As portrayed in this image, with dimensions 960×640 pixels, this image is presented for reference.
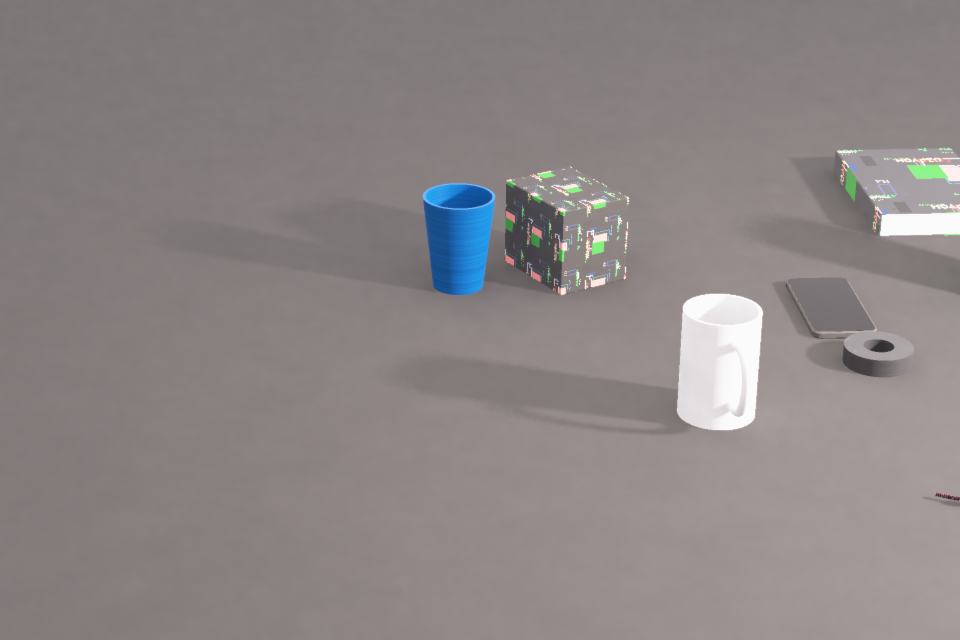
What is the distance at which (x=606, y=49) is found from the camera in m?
3.215

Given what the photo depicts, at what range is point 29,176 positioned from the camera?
106.29 inches

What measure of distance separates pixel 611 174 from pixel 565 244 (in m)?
0.391

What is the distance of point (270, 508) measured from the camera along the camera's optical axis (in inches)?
76.65

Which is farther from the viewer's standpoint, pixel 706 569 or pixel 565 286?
pixel 565 286

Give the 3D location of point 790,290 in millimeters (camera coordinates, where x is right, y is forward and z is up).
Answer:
(343, 2393, 33)

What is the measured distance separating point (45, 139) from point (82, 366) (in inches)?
27.44

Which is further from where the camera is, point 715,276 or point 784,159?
point 784,159

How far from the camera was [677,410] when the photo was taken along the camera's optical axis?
6.995 ft

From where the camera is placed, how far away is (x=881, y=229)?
2556mm

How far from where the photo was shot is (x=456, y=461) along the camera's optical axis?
6.670 ft

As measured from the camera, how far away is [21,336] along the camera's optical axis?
227.1 cm

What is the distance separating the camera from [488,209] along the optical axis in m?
2.350

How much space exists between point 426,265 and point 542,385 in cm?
32.9

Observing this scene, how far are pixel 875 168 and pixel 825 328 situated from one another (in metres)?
0.451

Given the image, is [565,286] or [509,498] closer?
[509,498]

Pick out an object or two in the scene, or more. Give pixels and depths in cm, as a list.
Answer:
- box [566, 230]: 235.9 cm
- mug [719, 361]: 206.8 cm

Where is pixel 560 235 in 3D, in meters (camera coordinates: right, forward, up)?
(0.088, 2.363, 0.092)
